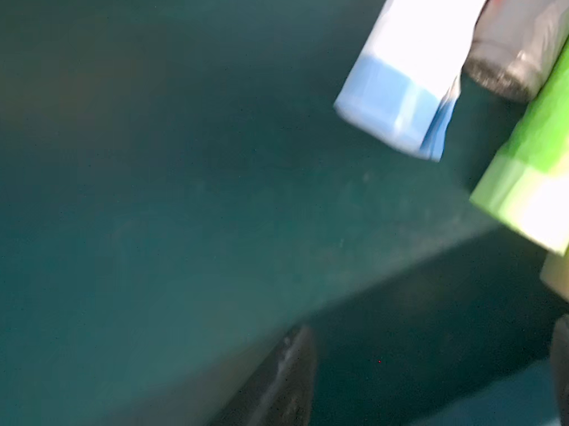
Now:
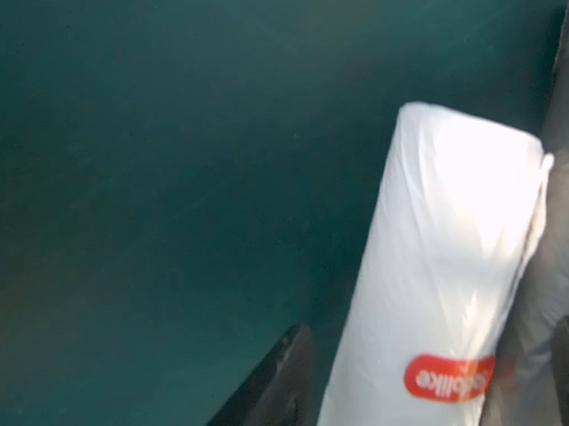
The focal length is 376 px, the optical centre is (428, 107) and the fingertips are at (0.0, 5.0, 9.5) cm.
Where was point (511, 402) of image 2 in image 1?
[499, 9]
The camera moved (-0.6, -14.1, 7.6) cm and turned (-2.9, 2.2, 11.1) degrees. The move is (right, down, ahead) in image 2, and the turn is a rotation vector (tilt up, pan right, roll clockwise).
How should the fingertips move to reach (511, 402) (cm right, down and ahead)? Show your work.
Same point in image 1: (499, 9)
Lens distortion: small
Without the rotation = (499, 9) rotated by (2.9, -2.2, -11.1) degrees = (463, -22)
Shift in y = -22 − 402 = -424 px
Pixels from centre = -22 − 107 = -129 px
Depth = (focal length × move down − pixels from centre × move ahead) / shift = (376 × (-14.1) − (-129) × 7.6) / (-424) = (-5301.6 − (-980.4)) / (-424) = -4321.2 / (-424) = 10.2 cm
Right of the camera ≈ 2.2 cm
Down from the camera ≈ 7.5 cm
Offset = (right, down, depth) − fingertips = (2.2, 7.5, 10.2) − (0.0, 5.0, 9.5) = (2.2, 2.5, 0.7) cm
Between the fingers? no
